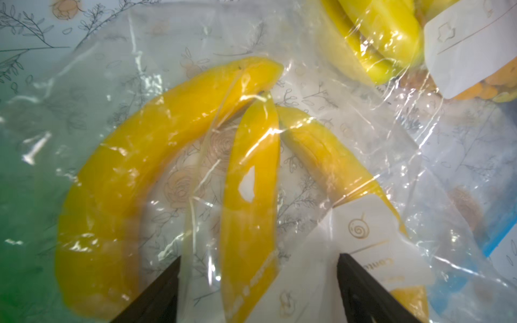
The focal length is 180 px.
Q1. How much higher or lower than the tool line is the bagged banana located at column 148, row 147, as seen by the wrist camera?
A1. up 1.8 in

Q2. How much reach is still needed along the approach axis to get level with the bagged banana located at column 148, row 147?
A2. 1.5 in

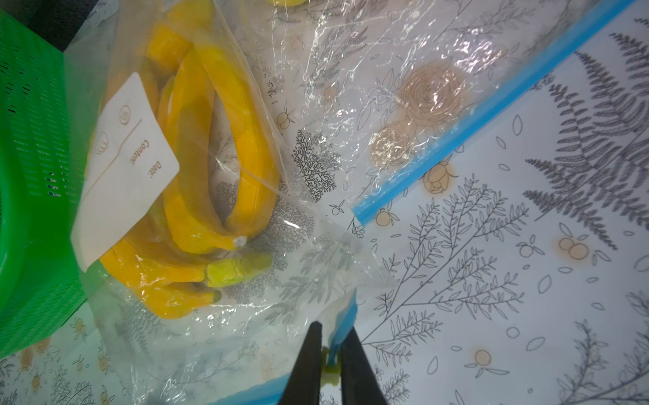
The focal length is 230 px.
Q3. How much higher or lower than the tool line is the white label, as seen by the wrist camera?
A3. up 1.5 in

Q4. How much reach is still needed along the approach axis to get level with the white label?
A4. 3.5 in

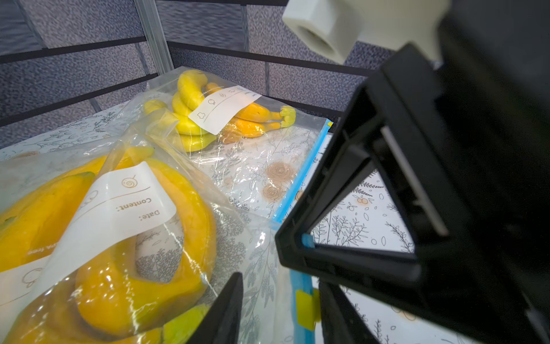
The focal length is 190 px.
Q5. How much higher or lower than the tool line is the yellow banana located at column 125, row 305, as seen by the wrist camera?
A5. down 1.6 in

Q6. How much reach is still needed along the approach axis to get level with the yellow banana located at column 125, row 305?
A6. 0.5 in

